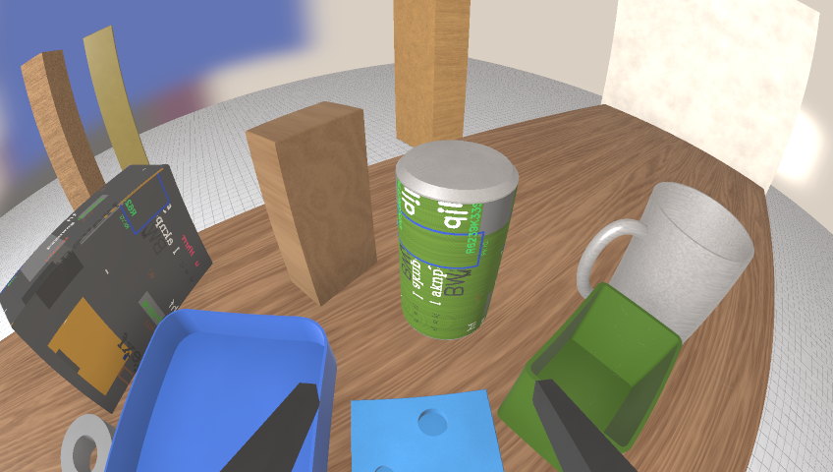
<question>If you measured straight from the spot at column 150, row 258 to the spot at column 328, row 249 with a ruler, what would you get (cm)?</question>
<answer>15.3</answer>
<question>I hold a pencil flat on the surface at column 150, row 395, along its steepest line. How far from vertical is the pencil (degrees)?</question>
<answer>0</answer>
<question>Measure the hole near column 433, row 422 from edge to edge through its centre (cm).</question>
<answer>1.7</answer>
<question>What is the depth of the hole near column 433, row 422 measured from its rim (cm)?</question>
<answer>0.8</answer>
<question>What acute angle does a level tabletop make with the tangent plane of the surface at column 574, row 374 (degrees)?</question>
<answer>0</answer>
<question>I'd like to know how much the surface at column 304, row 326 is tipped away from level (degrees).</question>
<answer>90</answer>
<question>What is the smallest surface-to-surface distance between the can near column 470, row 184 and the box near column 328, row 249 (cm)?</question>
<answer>4.1</answer>
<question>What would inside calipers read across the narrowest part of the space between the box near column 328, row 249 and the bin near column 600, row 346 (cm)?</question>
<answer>15.0</answer>
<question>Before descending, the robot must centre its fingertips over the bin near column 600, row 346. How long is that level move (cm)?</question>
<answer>10.2</answer>
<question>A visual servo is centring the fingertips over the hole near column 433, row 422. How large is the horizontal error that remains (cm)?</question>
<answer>1.2</answer>
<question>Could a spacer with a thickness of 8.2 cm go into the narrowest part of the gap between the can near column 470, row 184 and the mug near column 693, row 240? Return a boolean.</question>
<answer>False</answer>
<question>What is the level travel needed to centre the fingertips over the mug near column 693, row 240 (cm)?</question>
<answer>19.9</answer>
